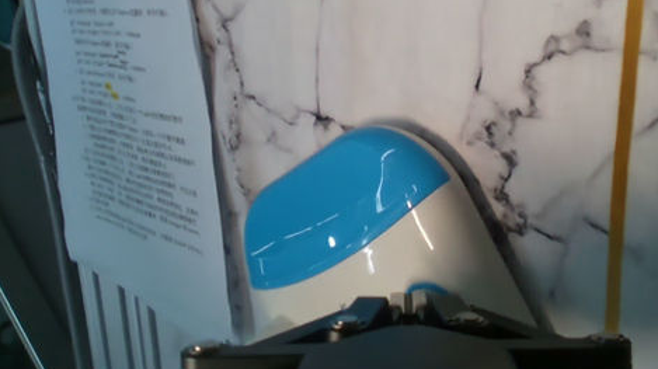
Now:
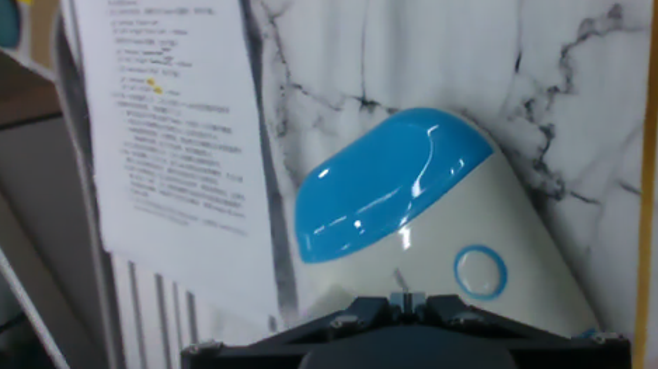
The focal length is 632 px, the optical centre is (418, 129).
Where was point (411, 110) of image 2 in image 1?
[366, 128]
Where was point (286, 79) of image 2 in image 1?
[240, 89]
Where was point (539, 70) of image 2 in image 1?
[501, 91]
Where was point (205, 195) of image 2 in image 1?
[161, 209]
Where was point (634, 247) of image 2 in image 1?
[603, 293]
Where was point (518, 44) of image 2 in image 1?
[479, 60]
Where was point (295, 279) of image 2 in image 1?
[250, 303]
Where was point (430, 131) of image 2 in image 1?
[386, 152]
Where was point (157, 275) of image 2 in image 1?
[120, 288]
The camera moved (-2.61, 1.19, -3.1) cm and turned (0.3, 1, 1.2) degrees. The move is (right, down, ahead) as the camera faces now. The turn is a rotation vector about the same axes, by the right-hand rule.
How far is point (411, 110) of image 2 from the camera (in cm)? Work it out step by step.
Match in image 1: (366, 128)
Lens distortion: small
Corrected for the turn = (366, 128) rotated by (-0.3, -1, -1.2) degrees = (355, 133)
Shift in x = 355 - 411 = -56 px
Pixels from centre = 355 - 418 = -63 px
Depth = (focal length × move right - pixels from centre × move ahead) / shift = (632 × (-2.61) - (-63) × (-3.1)) / (-56) = (-1649.52 - 195.3) / (-56) = -1844.82 / (-56) = 32.9 cm
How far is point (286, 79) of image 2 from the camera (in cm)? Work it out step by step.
Match in image 1: (240, 89)
Lens distortion: small
Corrected for the turn = (240, 89) rotated by (-0.3, -1, -1.2) degrees = (227, 96)
Shift in x = 227 - 286 = -59 px
Pixels from centre = 227 - 418 = -191 px
Depth = (focal length × move right - pixels from centre × move ahead) / shift = (632 × (-2.61) - (-191) × (-3.1)) / (-59) = (-1649.52 - 592.1) / (-59) = -2241.62 / (-59) = 38.0 cm
